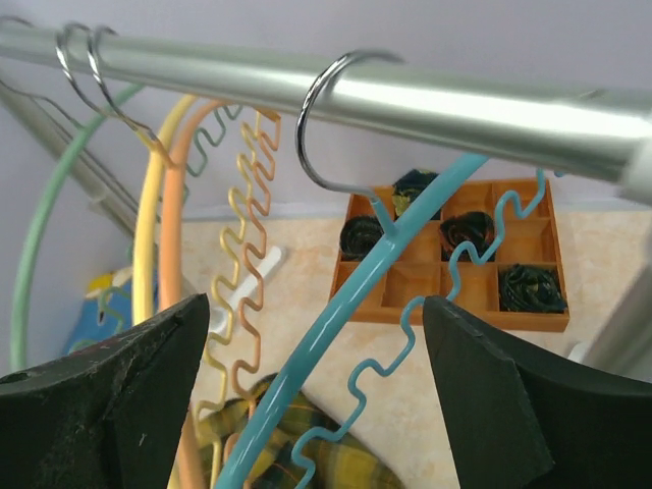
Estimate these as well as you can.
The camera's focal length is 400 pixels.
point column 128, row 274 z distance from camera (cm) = 87
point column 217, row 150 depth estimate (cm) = 80
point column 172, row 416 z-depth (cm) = 11
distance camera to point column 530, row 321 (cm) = 56
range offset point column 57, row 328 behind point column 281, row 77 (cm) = 67
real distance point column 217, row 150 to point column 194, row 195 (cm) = 18
